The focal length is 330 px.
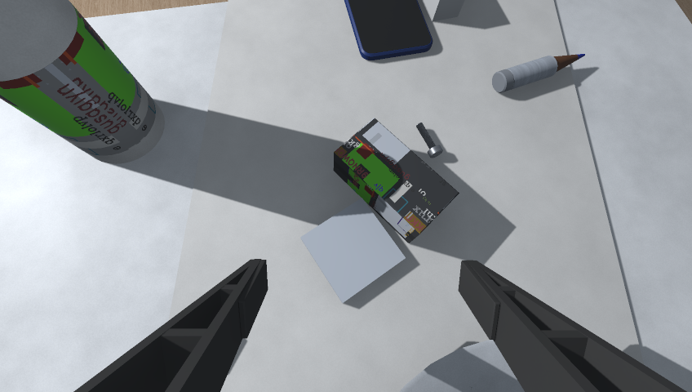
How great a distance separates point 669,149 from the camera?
11.19 inches

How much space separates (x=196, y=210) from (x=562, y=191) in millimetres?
288

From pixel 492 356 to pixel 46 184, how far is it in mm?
342

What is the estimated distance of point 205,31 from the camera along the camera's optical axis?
0.305 metres

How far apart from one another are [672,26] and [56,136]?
583 mm

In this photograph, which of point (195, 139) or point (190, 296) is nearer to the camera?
point (190, 296)

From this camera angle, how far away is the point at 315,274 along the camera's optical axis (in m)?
0.235

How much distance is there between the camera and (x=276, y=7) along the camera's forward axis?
31.5 cm

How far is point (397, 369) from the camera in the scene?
0.217 m

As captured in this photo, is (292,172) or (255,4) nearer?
(292,172)

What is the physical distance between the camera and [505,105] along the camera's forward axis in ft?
0.947

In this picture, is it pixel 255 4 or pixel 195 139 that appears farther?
pixel 255 4

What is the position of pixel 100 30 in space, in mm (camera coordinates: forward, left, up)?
(301, 226, 152)

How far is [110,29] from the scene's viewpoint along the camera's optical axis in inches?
11.88

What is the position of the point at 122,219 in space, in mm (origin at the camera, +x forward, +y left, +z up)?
(245, 168, -17)

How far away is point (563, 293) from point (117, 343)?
1.024ft

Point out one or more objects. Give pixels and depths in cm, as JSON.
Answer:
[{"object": "bottle", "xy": [74, 82], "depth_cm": 18.5}, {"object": "box", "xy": [392, 179], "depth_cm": 22.4}, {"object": "tile", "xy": [351, 249], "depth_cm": 23.4}, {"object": "bolt", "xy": [429, 142], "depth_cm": 26.5}, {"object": "marker", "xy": [530, 72], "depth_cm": 28.0}]

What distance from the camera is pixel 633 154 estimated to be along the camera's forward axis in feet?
0.924
